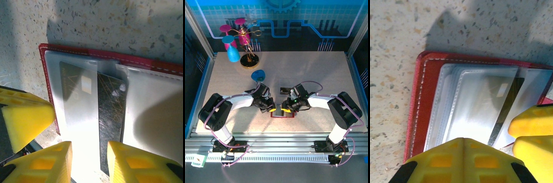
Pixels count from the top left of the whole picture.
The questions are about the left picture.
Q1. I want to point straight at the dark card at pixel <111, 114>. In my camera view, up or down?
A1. up

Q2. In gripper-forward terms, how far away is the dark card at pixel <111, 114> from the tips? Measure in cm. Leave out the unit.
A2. 1.4

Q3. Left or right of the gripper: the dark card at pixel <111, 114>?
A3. right

